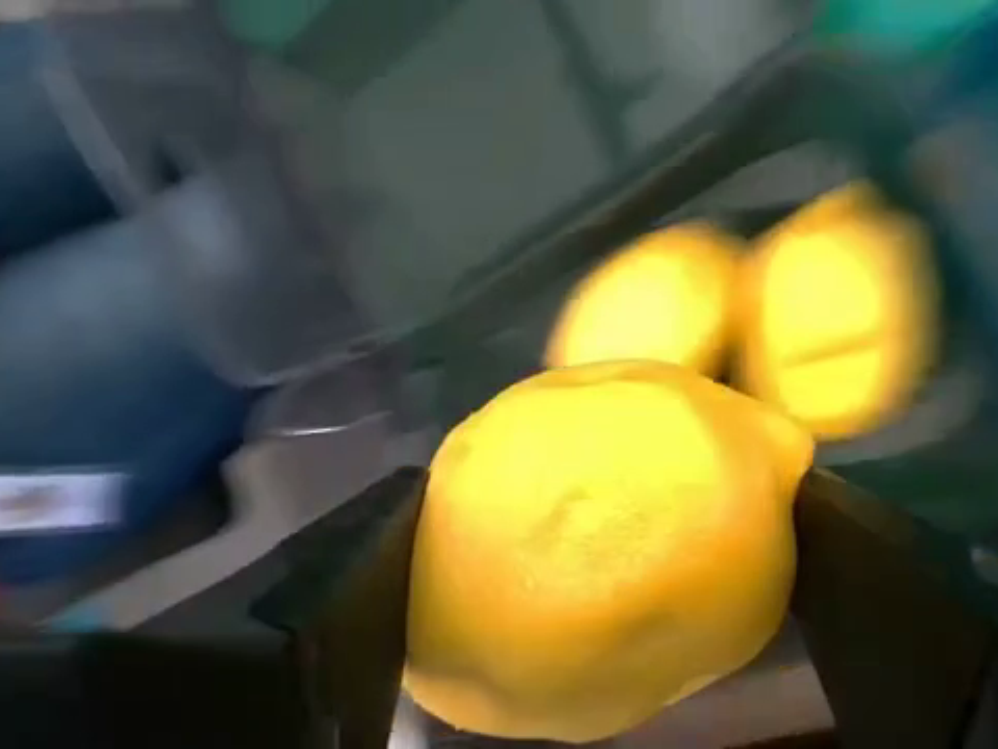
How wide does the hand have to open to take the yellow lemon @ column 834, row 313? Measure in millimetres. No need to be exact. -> 50
